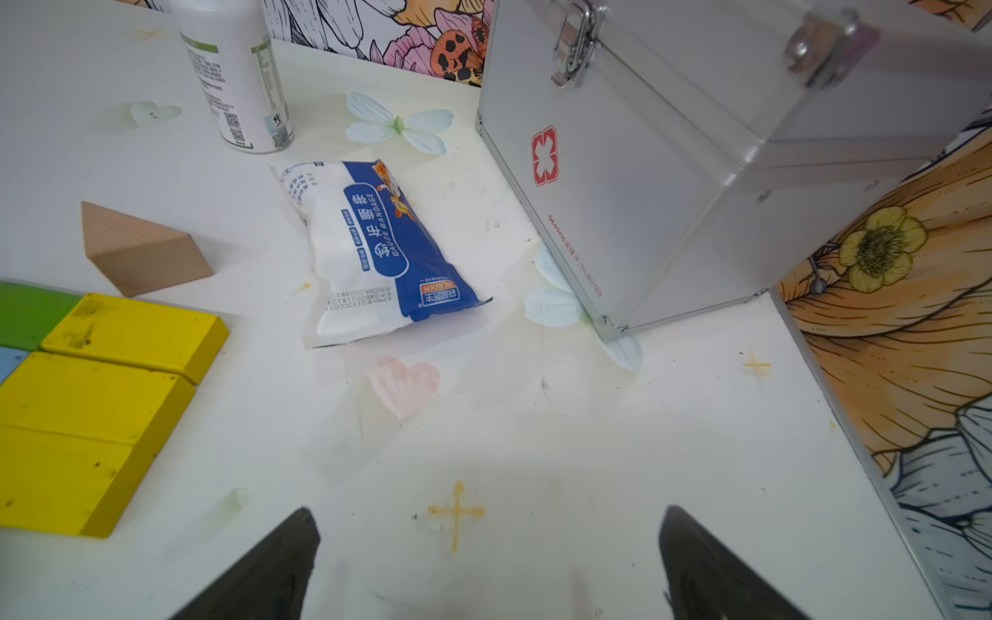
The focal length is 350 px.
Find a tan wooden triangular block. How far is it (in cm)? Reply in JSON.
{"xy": [150, 257], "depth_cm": 18.1}
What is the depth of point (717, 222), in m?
0.16
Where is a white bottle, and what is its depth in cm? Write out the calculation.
Location: (222, 27)
Endpoints: (200, 81), (274, 61)
Apparent size = √((274 − 200)² + (81 − 61)²) = 77 px
Real size ≈ 4.9 cm
Distance = focal length × real size ÷ apparent size = 350 × 4.9 ÷ 77 = 22.3 cm
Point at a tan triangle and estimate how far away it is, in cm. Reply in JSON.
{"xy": [115, 231], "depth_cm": 17.8}
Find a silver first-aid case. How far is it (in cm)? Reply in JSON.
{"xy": [697, 132], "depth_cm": 14.5}
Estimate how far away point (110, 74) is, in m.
0.29
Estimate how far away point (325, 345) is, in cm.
17.0
